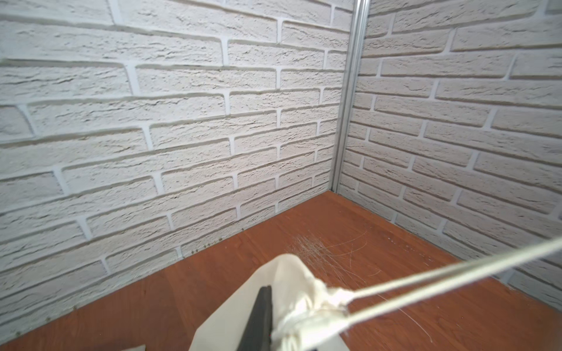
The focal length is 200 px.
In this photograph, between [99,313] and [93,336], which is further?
[99,313]

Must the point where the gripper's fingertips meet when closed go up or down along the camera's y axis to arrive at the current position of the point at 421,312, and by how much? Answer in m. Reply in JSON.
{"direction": "down", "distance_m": 0.189}

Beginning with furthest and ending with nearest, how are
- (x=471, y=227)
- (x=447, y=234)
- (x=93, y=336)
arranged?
(x=447, y=234) → (x=471, y=227) → (x=93, y=336)

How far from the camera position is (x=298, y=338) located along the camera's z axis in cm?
6.3

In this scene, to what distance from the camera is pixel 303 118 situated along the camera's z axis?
0.629 meters

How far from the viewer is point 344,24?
1.963 ft

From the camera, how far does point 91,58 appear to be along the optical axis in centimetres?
30.3

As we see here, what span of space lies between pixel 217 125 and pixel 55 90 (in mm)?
256

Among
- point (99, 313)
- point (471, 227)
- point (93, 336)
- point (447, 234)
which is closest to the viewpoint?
point (93, 336)

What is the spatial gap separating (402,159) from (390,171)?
51mm

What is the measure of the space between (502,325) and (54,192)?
0.823 metres

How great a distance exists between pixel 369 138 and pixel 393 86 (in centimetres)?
15.1

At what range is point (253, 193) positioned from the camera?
60.0 centimetres

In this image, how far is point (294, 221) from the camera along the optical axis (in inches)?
24.08

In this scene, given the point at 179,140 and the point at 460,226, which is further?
the point at 460,226

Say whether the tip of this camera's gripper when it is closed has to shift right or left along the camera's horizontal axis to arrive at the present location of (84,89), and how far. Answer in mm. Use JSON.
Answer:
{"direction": "left", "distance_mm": 303}

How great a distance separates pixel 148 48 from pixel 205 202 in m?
0.318

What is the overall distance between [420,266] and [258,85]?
569mm

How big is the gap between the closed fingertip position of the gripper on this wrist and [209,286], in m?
0.396

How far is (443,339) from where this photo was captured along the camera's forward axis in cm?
34.3

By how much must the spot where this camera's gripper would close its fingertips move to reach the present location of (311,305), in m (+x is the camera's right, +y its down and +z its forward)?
(0.014, -0.004, -0.017)

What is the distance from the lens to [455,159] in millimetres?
480

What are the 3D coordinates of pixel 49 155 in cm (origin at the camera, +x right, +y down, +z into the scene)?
(-35.7, -3.8, 30.8)

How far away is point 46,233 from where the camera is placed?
336mm

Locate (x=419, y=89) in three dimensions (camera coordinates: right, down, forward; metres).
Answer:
(0.366, -0.220, 0.502)

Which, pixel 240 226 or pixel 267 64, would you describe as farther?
pixel 240 226

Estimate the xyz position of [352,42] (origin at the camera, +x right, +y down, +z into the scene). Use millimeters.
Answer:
(232, -399, 602)
